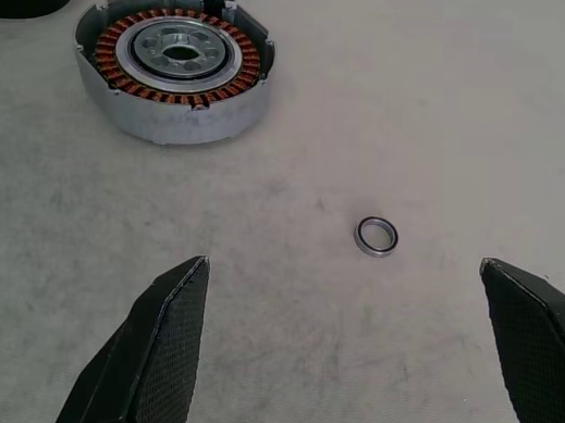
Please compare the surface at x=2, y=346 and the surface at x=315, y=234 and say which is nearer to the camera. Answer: the surface at x=2, y=346
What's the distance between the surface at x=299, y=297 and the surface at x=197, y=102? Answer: 9.6cm
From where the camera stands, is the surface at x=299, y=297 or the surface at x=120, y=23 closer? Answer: the surface at x=299, y=297
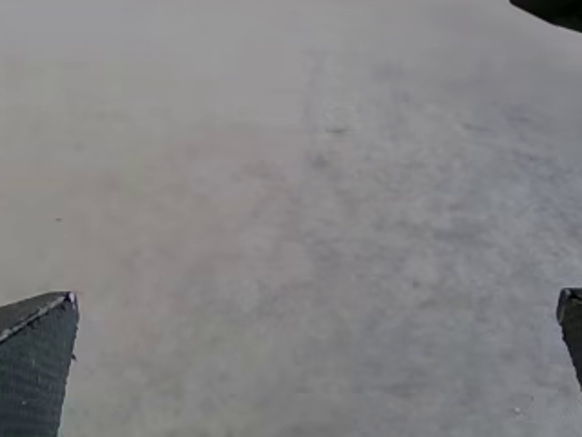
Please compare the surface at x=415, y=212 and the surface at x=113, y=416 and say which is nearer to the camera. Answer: the surface at x=113, y=416
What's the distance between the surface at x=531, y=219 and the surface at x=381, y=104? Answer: 7.1cm
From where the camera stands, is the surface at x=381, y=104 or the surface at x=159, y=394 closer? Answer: the surface at x=159, y=394
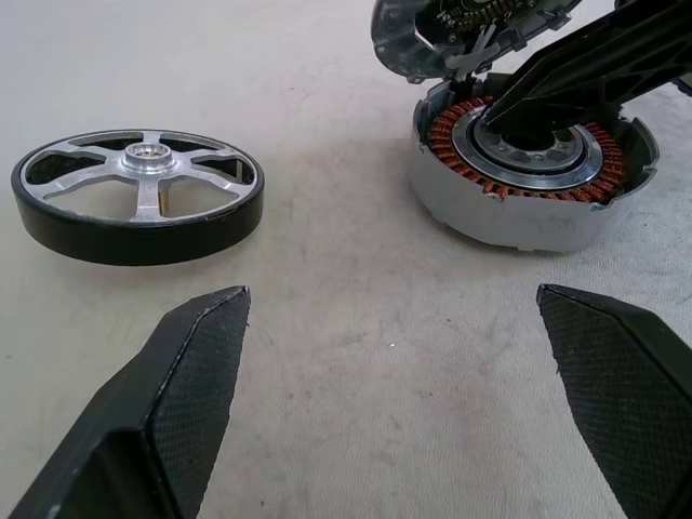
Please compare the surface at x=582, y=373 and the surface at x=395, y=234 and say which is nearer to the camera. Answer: the surface at x=582, y=373
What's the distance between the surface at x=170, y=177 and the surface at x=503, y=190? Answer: 11.1cm
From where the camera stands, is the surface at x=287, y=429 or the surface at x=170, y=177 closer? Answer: the surface at x=287, y=429
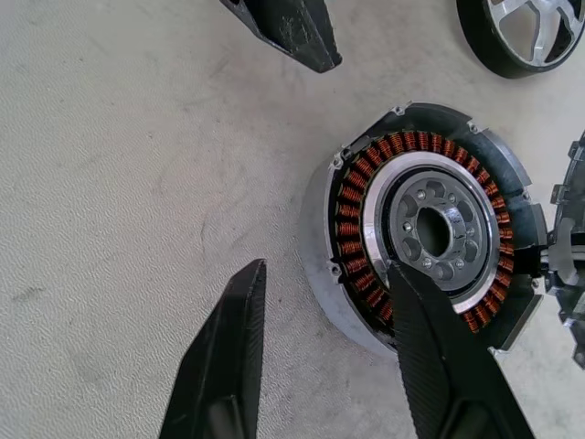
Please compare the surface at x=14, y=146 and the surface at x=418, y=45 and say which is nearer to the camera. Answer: the surface at x=14, y=146
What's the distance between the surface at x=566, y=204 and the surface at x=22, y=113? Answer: 18.8cm
